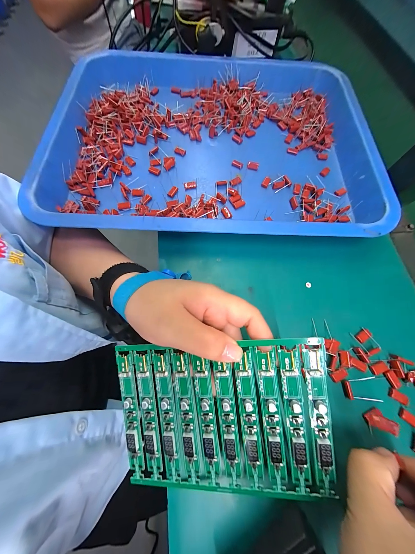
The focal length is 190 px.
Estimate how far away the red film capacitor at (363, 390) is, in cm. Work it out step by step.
Endpoints: (342, 388), (381, 388)
Real size: about 3.8 cm
Size in the image = 381 - 342 = 39 px
Depth = focal length * real size / size in the image = 190 * 3.8 / 39 = 18.5 cm
